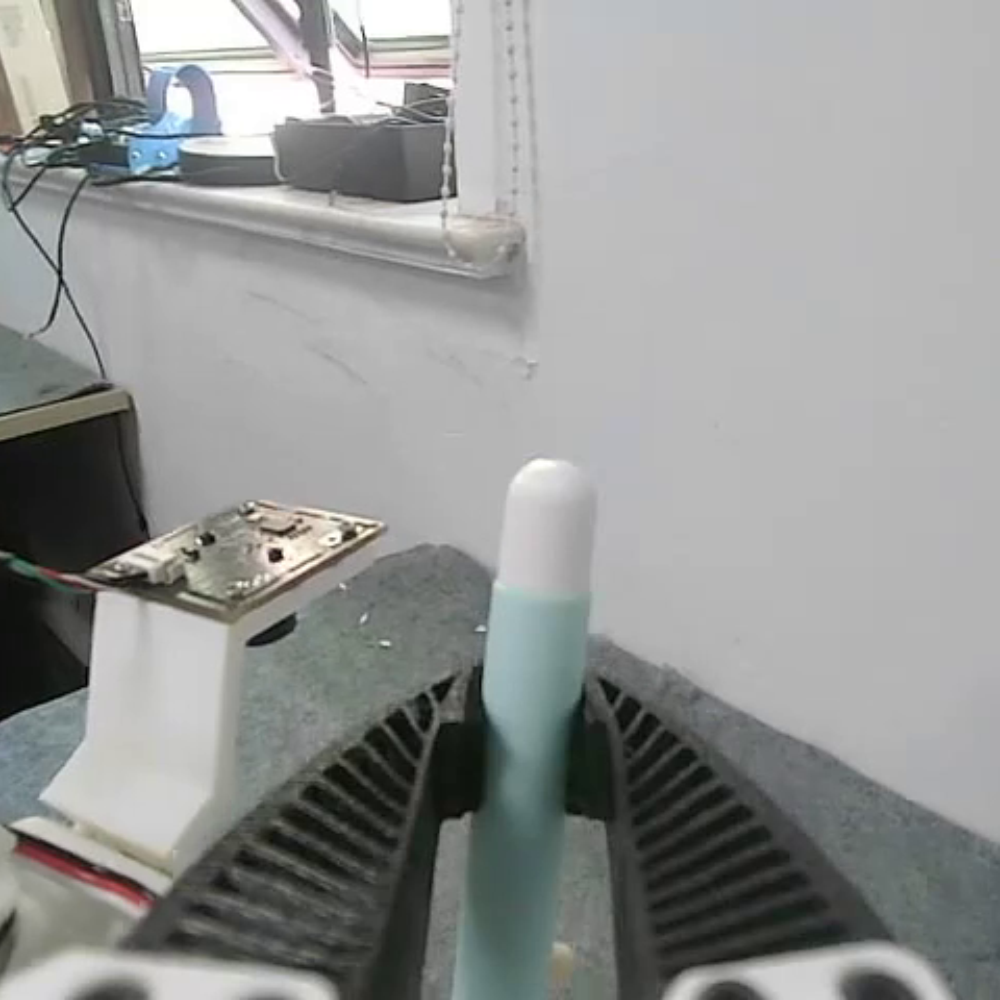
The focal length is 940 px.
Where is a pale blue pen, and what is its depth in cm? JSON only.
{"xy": [538, 586], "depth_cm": 11.5}
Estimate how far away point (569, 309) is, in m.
0.60
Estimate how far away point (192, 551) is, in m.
0.17
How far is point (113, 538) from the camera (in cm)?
134.9
